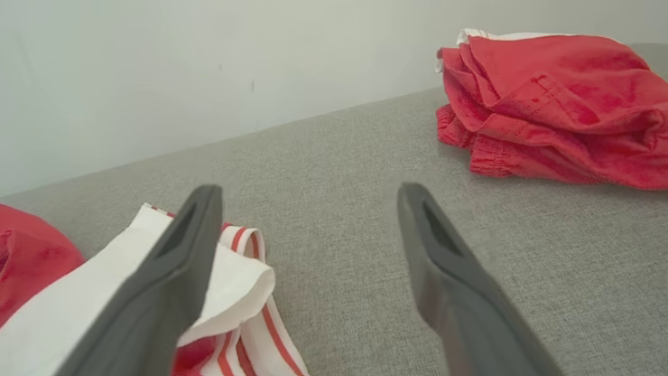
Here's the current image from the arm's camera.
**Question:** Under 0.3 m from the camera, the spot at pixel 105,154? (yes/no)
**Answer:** No

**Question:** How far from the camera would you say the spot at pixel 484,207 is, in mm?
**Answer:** Approx. 251 mm

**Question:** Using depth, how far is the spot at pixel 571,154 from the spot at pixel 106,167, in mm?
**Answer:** Approx. 571 mm

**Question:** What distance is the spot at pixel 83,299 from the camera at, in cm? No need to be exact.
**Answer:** Approx. 18 cm

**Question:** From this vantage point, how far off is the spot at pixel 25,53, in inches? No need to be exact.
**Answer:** Approx. 20 in

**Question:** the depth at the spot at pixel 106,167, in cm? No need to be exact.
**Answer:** Approx. 60 cm

